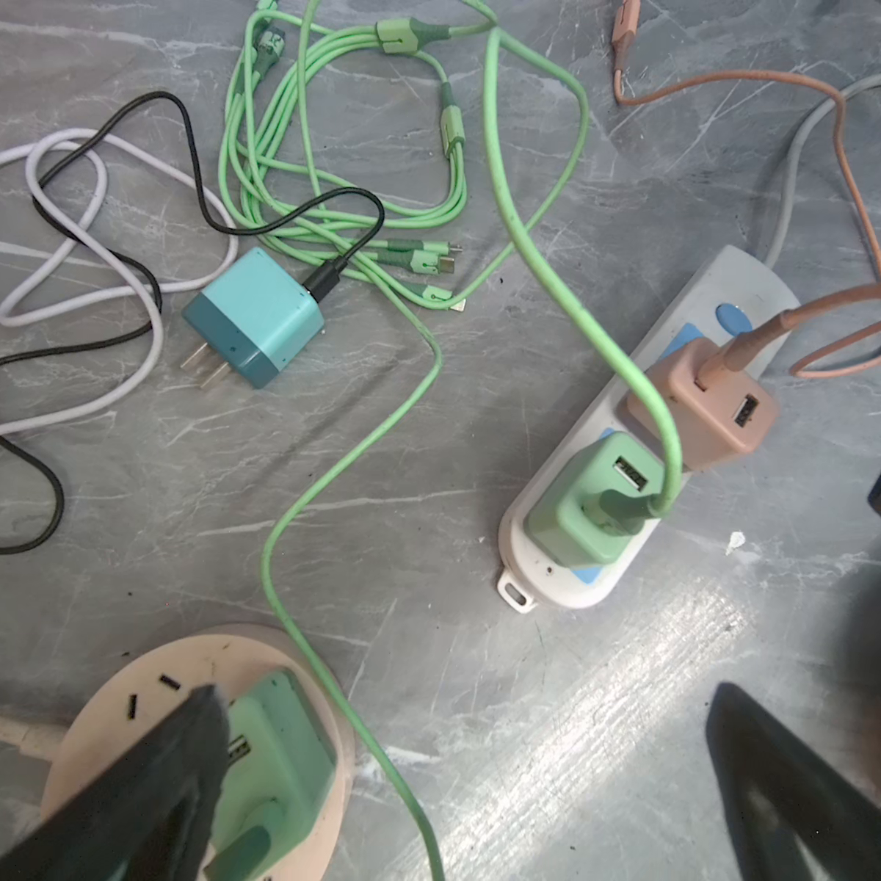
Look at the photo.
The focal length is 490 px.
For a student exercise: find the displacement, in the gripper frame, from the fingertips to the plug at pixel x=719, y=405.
About 9.0 cm to the right, 1.7 cm up and 9.7 cm forward.
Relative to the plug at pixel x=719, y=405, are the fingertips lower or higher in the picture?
The fingertips are lower in the picture.
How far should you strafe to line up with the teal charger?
Looks like 9.0 cm to the left.
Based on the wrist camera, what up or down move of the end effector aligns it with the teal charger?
Target offset 3.3 cm up.
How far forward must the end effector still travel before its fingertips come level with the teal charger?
15.2 cm forward.
